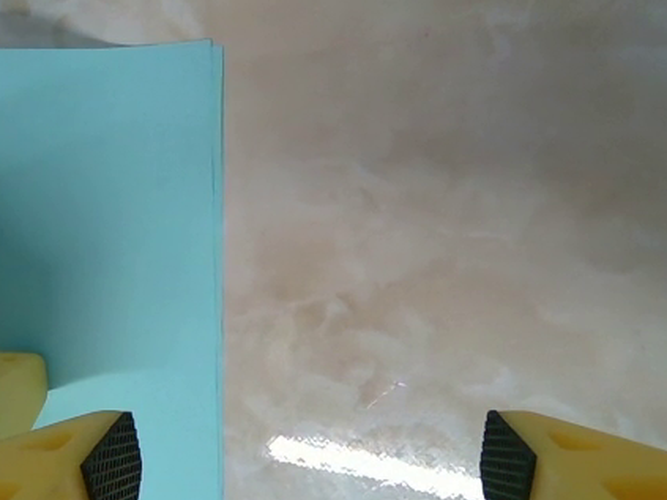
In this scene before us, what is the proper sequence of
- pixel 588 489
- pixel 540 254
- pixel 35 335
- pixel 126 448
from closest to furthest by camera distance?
pixel 588 489, pixel 126 448, pixel 540 254, pixel 35 335

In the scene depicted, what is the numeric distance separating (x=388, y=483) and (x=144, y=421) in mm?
77

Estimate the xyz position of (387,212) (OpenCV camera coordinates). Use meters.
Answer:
(0.012, -0.009, 0.144)

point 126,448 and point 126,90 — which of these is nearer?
point 126,448

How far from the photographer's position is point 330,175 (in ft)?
0.488

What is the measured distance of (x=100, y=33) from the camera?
0.574 feet

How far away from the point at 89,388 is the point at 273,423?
0.065 metres

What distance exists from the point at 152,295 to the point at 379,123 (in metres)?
0.084

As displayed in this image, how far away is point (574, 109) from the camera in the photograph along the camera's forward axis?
0.123 metres

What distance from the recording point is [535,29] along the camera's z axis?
0.405 ft

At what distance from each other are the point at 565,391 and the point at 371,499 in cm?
5.6

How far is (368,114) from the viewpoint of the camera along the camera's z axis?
142 mm

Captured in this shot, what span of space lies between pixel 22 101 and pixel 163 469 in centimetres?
11.8

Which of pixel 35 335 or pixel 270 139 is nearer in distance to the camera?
pixel 270 139

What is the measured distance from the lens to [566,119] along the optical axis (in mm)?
124

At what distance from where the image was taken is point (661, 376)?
0.124 metres

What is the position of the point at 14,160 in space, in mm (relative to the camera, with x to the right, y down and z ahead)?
(-98, -28, 184)

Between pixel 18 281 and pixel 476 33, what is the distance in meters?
0.156

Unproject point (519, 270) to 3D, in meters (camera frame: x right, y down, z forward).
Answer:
(0.039, 0.004, 0.133)

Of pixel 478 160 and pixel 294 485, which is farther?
pixel 294 485

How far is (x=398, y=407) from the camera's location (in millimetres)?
150

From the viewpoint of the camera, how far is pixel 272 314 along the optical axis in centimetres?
16.3

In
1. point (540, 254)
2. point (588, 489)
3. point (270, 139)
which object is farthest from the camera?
point (270, 139)
